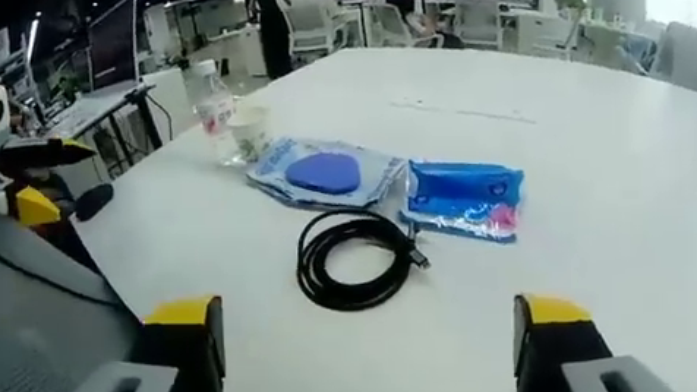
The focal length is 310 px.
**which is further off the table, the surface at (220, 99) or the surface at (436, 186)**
the surface at (220, 99)

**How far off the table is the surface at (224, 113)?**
9.0 cm

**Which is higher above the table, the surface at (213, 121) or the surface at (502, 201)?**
the surface at (213, 121)

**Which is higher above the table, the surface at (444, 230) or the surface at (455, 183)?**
the surface at (455, 183)

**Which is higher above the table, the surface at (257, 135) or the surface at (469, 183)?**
the surface at (257, 135)

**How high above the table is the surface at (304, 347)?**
0.0 cm

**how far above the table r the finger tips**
11.4 cm

